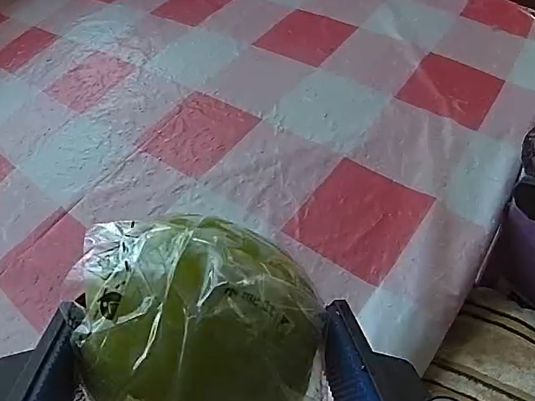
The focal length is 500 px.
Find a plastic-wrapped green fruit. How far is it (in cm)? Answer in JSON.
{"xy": [200, 333], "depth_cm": 9.2}
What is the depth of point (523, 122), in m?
0.24
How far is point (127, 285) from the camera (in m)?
0.10
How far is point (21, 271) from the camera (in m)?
0.25
